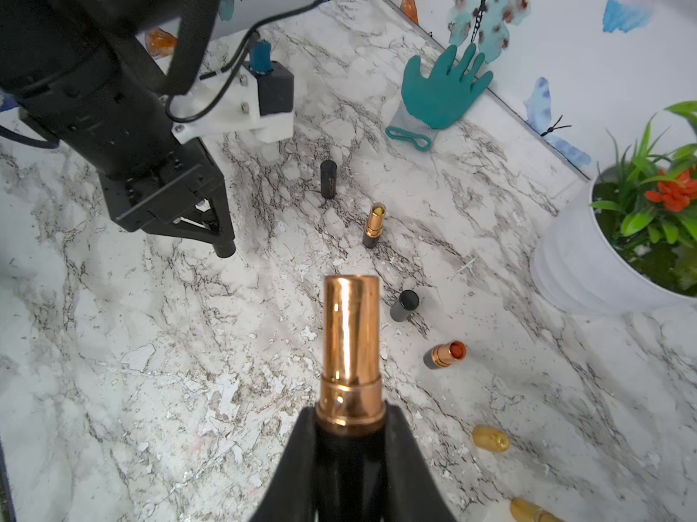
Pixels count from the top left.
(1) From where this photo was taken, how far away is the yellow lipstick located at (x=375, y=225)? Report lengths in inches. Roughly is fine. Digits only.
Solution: 12
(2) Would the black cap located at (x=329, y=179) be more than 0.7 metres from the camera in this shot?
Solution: nope
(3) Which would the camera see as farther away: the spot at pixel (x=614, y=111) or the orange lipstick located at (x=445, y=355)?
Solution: spot at pixel (x=614, y=111)
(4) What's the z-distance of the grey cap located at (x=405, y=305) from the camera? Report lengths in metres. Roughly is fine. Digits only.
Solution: 0.28
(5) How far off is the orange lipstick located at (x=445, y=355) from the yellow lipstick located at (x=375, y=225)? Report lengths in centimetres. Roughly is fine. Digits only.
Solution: 13
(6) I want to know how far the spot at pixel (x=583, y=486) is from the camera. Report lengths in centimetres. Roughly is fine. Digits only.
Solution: 27
